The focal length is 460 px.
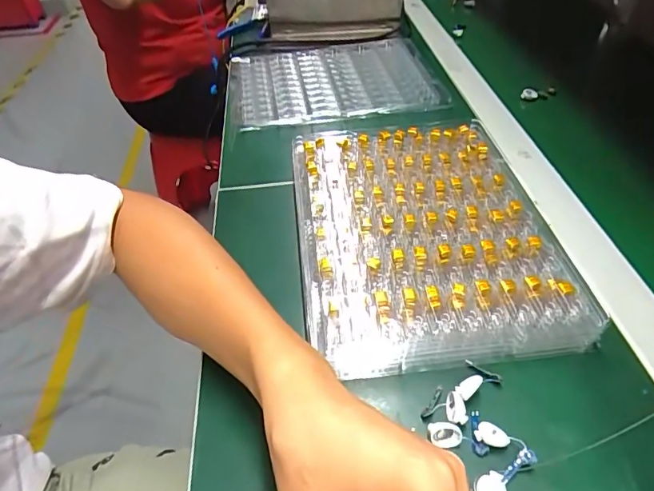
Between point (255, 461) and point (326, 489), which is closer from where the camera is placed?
point (326, 489)

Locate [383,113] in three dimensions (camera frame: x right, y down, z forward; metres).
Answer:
(0.067, -0.158, 0.549)

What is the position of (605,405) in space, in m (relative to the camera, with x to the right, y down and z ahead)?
(0.175, 0.101, 0.289)

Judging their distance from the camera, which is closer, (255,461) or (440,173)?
(255,461)

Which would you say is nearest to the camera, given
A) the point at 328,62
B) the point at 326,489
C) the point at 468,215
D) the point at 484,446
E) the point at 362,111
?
the point at 326,489

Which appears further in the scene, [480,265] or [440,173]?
[440,173]

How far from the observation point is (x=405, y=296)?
324 mm

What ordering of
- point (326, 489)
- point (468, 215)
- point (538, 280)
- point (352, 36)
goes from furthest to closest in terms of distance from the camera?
point (352, 36), point (468, 215), point (538, 280), point (326, 489)

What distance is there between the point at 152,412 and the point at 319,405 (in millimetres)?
435

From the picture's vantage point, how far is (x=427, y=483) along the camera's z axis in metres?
0.181

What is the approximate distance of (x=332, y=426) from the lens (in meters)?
0.208

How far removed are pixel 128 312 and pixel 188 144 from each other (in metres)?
0.218

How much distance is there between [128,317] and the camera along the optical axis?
1.851 feet

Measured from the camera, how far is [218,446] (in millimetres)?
282

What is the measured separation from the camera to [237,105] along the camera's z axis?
57.2cm

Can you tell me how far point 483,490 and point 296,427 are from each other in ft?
0.383

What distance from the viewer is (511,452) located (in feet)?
0.876

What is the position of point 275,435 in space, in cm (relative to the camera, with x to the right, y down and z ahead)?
(-2.4, 8.9, 21.6)

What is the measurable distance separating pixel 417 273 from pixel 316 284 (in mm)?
75

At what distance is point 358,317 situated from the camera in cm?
31.6

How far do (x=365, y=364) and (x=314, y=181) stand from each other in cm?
18.6

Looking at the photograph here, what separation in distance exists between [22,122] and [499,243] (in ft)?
1.479

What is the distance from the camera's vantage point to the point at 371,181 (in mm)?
421
